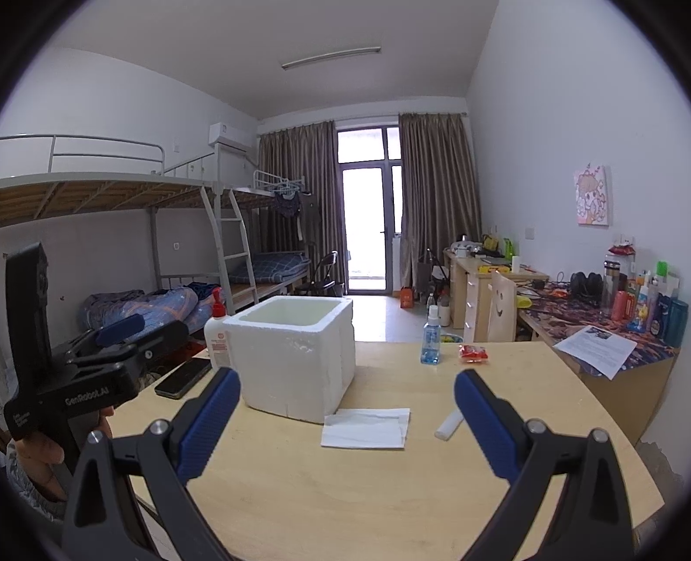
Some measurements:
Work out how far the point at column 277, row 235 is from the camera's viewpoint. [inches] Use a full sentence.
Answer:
From the viewpoint of this photo, the point at column 277, row 235 is 162.0 inches away.
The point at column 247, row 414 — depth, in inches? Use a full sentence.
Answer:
The distance from the camera to the point at column 247, row 414 is 15.4 inches.
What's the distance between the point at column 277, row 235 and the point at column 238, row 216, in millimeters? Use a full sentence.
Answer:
The vector from the point at column 277, row 235 to the point at column 238, row 216 has a length of 2021 millimeters.
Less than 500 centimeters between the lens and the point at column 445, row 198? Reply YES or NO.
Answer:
YES
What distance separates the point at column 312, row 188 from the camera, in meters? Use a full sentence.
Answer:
The point at column 312, row 188 appears at a camera distance of 3.839 meters.
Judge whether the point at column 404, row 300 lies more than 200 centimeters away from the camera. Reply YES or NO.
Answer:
YES
